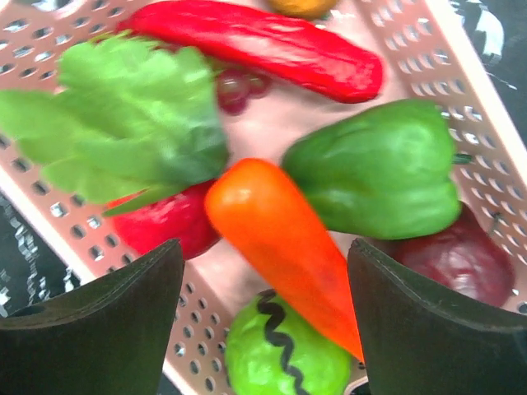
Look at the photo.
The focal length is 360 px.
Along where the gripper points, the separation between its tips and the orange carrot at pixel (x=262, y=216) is 2.0 cm.
